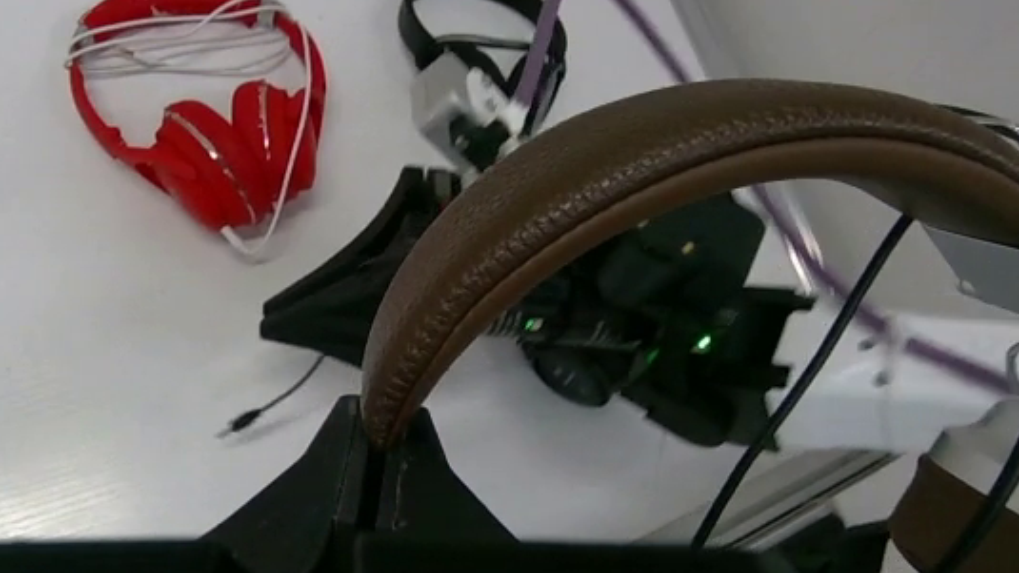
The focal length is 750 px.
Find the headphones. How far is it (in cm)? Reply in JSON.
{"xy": [235, 168], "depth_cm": 47.3}
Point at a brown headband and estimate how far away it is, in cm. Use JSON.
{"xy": [646, 155], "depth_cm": 10.4}
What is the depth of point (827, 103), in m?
0.103
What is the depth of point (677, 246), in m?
0.313
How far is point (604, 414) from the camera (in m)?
0.609
